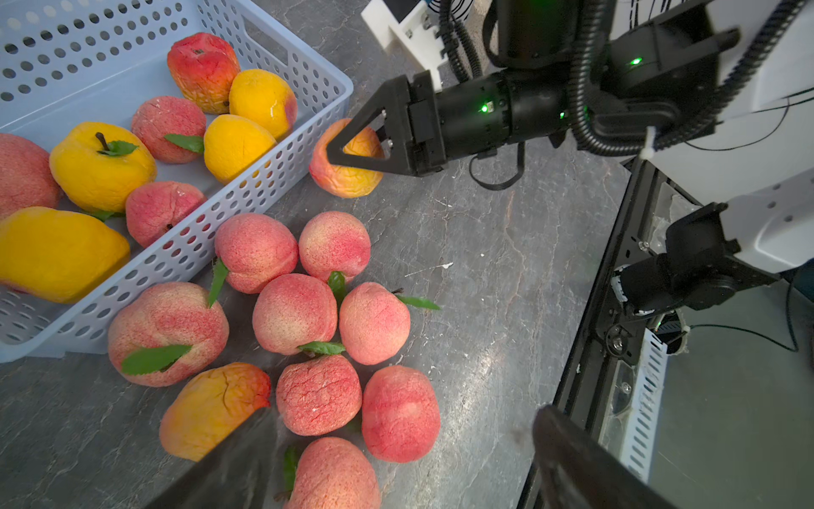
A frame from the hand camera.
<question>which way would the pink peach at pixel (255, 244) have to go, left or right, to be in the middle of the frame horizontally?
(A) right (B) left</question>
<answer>(A)</answer>
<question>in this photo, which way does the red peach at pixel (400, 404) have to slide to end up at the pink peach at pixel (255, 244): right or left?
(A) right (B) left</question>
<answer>(B)</answer>
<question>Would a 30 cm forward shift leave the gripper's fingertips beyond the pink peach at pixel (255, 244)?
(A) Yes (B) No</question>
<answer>(A)</answer>
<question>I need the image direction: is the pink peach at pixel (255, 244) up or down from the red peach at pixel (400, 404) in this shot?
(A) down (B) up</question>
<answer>(B)</answer>
